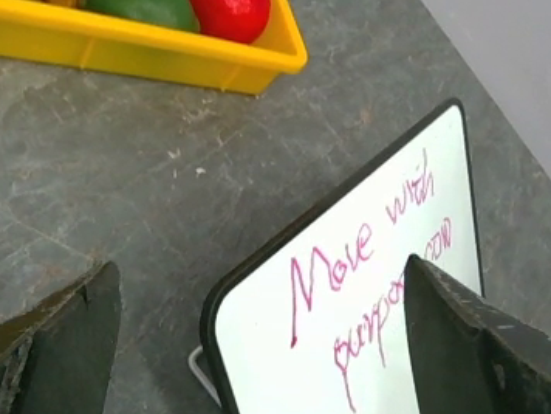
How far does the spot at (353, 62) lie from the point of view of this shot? About 68 centimeters.
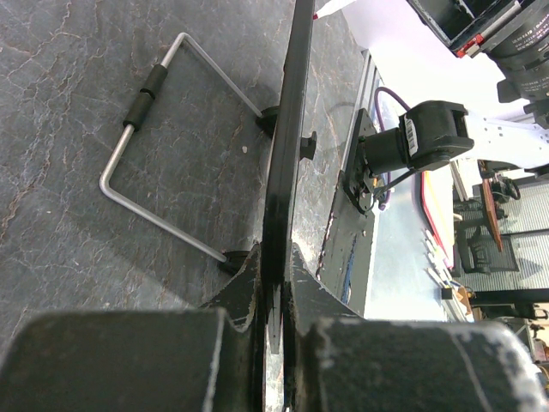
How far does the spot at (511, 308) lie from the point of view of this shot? About 345 centimeters.
